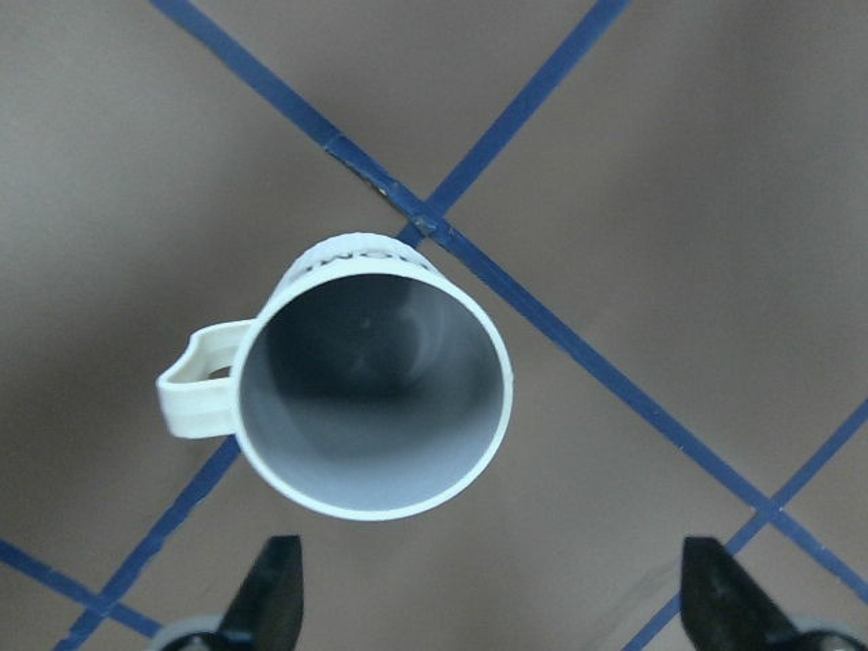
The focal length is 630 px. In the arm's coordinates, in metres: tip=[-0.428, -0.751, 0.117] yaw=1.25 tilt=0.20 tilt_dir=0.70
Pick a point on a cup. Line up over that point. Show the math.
Cup: at (362, 396)
Where the gripper would land: (454, 477)
Offset right in the image ~ -0.025 m
Offset up in the image ~ 0.001 m
Image right, in the arm's axes = (cos(yaw), sin(yaw)) = (cos(1.25), sin(1.25)) = (0.315, 0.949)
Image up, in the arm's axes = (-sin(yaw), cos(yaw)) = (-0.949, 0.315)
Move = offset right * image right + offset up * image up = -0.025 * (0.315, 0.949) + 0.001 * (-0.949, 0.315) = (-0.009, -0.023) m
Goal = tip + move = (-0.428, -0.751) + (-0.009, -0.023) = (-0.437, -0.774) m
Distance to move = sqrt((-0.009)**2 + (-0.023)**2) = 0.025 m
Lined up to begin with (within 0.02 m)? 0.025 >= 0.02, so no
